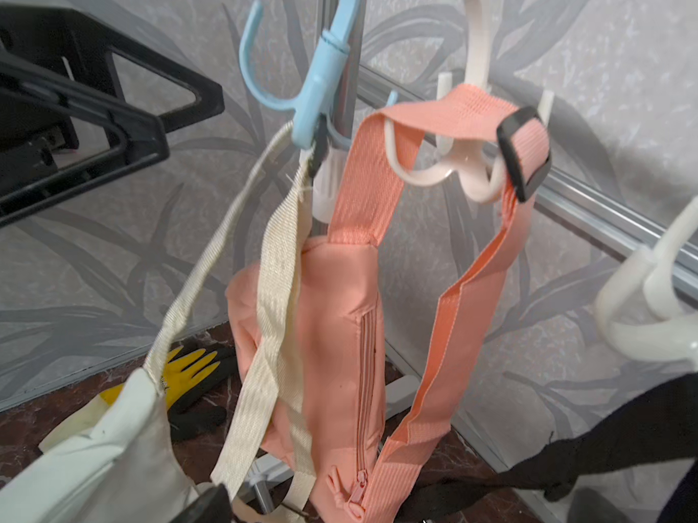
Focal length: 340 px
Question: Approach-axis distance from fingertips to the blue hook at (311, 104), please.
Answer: 0.113 meters

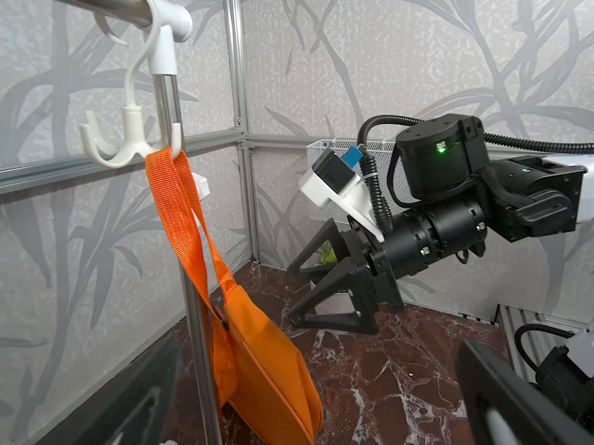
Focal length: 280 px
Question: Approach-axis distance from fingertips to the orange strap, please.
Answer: 0.154 meters

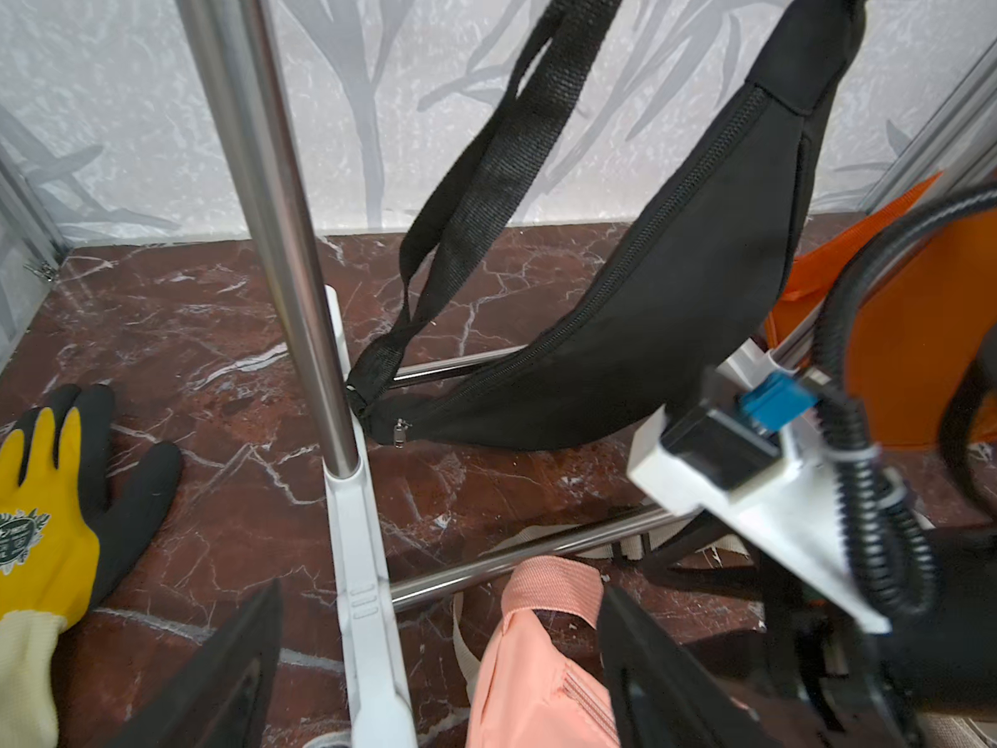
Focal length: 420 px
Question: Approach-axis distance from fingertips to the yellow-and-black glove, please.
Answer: 0.124 meters

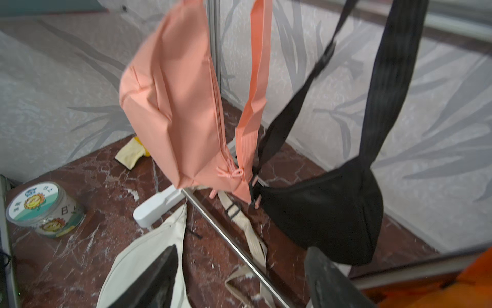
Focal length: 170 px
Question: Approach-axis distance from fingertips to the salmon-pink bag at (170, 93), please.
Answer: 0.170 meters

